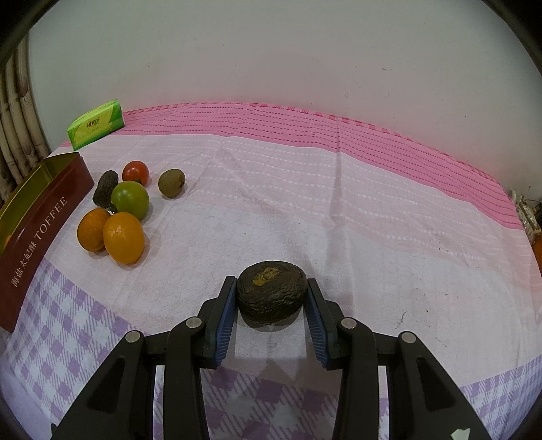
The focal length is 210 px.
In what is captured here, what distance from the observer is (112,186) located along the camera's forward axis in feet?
0.52

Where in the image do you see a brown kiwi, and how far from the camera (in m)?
(172,182), 0.166 m

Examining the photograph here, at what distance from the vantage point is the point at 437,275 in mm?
130

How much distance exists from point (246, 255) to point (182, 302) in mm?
53

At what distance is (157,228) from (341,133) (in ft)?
0.91

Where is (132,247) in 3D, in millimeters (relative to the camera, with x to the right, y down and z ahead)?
(-94, 12, 121)

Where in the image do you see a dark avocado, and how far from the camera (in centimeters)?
(104,187), 15.4 centimeters

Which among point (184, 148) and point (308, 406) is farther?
point (184, 148)

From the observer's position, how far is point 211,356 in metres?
0.06

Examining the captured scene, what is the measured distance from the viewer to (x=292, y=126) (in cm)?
28.4

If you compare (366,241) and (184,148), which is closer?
(366,241)

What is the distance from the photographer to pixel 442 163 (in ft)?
0.85

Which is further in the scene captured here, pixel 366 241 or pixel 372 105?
pixel 372 105

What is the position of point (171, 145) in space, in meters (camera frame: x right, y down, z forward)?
(-0.131, -0.113, 0.244)

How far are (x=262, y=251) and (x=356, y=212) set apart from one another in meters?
0.09

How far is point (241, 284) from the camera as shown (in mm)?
108

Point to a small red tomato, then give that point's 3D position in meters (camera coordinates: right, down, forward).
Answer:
(135, 172), at (-0.133, -0.057, 0.172)

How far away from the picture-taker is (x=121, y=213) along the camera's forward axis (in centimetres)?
12.5

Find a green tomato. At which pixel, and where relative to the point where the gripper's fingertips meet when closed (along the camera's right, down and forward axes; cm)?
[130,199], offset (-11.1, -6.0, 1.0)

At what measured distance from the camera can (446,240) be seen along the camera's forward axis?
0.15 metres

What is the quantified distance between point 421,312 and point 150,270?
196mm
